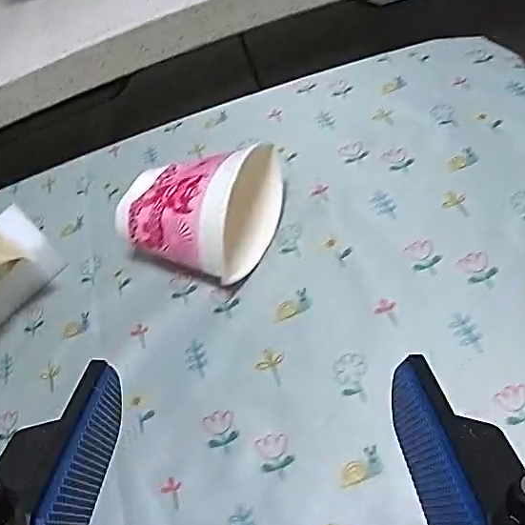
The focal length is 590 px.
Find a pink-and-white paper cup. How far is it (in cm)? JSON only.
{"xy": [207, 216], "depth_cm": 31.4}
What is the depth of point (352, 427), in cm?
25.3
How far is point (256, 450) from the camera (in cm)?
25.9
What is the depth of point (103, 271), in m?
0.377
